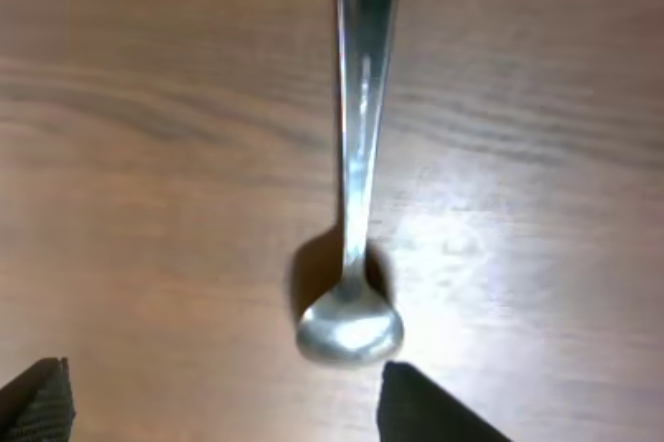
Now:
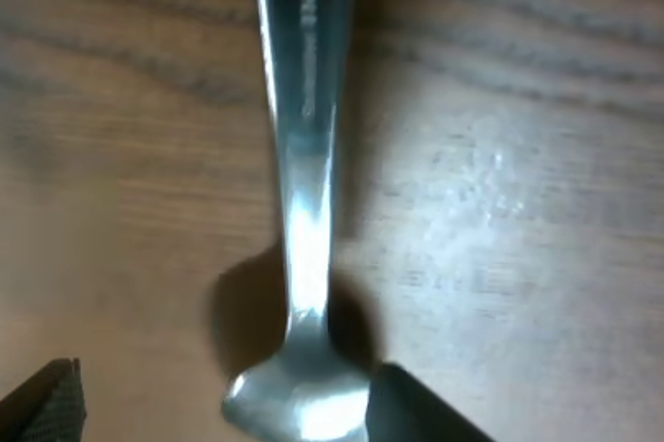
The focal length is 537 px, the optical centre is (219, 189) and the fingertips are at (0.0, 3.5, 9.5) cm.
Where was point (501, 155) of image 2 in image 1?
[454, 176]
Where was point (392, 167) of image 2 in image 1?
[396, 182]
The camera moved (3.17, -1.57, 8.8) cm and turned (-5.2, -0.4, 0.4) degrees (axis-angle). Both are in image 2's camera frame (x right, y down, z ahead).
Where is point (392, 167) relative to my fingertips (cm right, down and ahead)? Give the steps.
In image 1: (396, 182)
Lens distortion: small
Corrected for the turn = (396, 182) rotated by (5.2, 0.4, -0.4) degrees = (401, 132)
Disparity in y = 132 - 167 = -35 px
Pixels from centre = 132 - 189 = -57 px
Depth = (focal length * move down - pixels from centre * move ahead) / disparity = (537 * (-1.57) - (-57) * 8.8) / (-35) = (-843.09 - (-501.6)) / (-35) = -341.49 / (-35) = 9.8 cm
Right of the camera = (x - centre x) * depth / focal length = (392 - 219) * 9.8 / 537 = 3.2 cm
Down from the camera = (y - centre y) * depth / focal length = (167 - 189) * 9.8 / 537 = -0.4 cm
From the fingertips = (right, down, depth) - fingertips = (3.2, -0.4, 9.8) - (0.0, 3.5, 9.5) = (3.2, -3.9, 0.3) cm
Between the fingers? no
